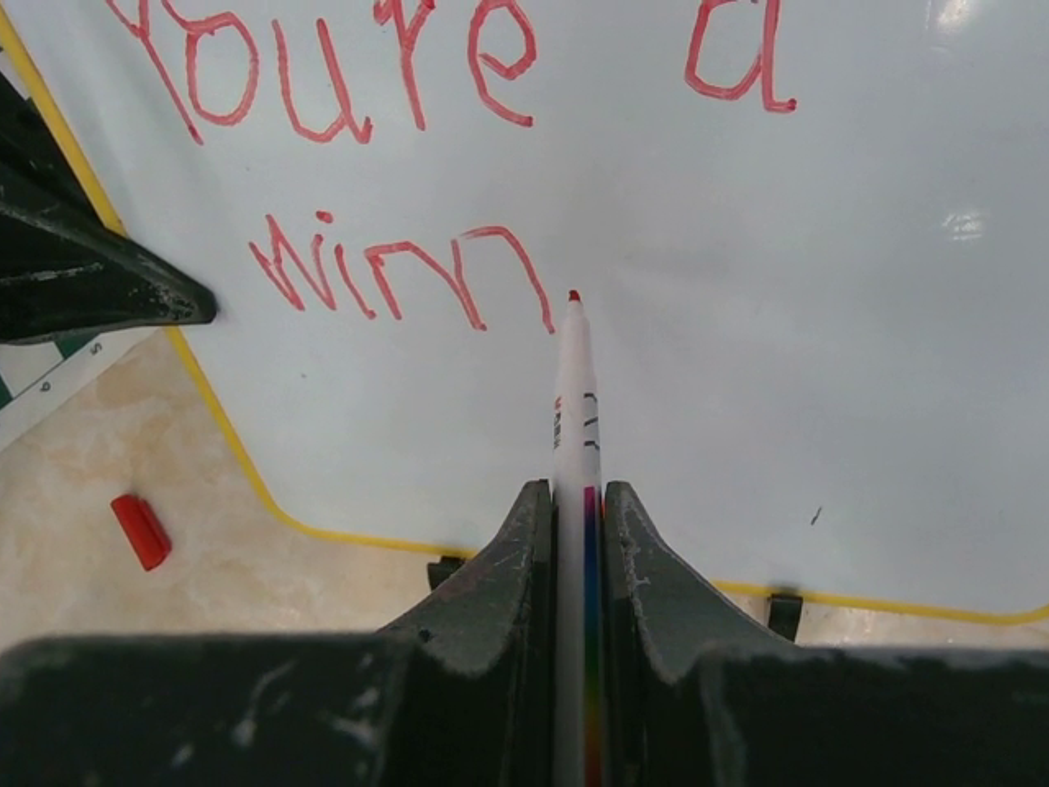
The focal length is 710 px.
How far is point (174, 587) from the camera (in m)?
0.37
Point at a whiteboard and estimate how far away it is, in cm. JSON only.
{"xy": [910, 220], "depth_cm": 18.4}
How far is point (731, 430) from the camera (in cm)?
24.5
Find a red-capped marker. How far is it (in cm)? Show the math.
Pixel: (148, 540)
Endpoints: (124, 496), (161, 562)
Size in pixels = √((161 − 124)² + (562 − 496)²) = 76 px
Actual size ≈ 4.0 cm
Distance from the camera = focal length × actual size ÷ size in pixels = 710 × 4.0 ÷ 76 = 37.4 cm
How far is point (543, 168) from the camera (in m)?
0.19
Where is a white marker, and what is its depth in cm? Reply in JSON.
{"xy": [572, 425], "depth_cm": 15.5}
